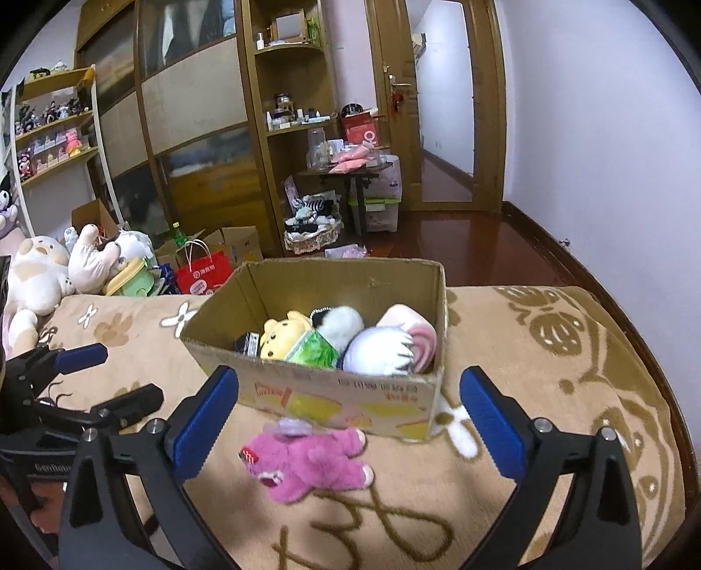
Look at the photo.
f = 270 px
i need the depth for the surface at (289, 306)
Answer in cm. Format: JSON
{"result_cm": 36}
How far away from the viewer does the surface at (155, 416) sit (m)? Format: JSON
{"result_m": 0.26}
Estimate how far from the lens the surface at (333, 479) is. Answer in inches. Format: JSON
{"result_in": 7}
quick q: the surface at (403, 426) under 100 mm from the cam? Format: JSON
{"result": false}
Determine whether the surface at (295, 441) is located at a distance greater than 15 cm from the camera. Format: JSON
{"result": true}
